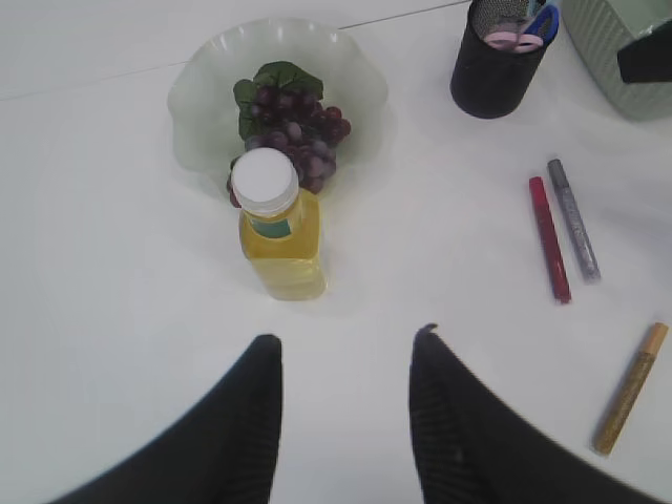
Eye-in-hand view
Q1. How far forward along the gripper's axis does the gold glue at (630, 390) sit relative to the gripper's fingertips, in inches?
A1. 10.4 in

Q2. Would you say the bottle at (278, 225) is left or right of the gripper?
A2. left

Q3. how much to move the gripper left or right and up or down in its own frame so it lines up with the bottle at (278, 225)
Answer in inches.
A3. 1.7 in to the left, 1.8 in down

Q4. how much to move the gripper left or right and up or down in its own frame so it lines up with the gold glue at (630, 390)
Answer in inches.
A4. 9.6 in to the right, 8.2 in down

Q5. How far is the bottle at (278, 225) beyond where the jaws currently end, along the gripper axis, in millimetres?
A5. 224 mm

